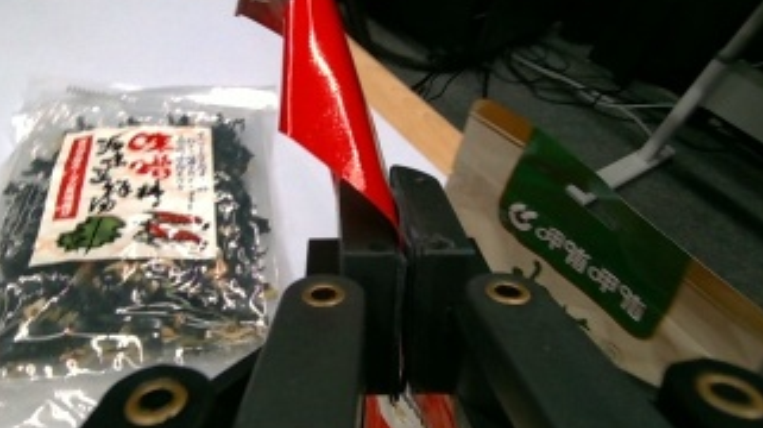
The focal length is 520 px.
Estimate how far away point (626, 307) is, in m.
0.18
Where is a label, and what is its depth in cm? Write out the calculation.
Pixel: (129, 210)
Endpoints: (48, 197), (212, 190)
Size in the image = √((212 − 48)² + (197 − 190)²) = 164 px
Physical size ≈ 9.8 cm
Distance = focal length × physical size ÷ size in the image = 520 × 9.8 ÷ 164 = 31.1 cm
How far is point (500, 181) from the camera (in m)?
0.21
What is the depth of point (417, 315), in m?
0.08
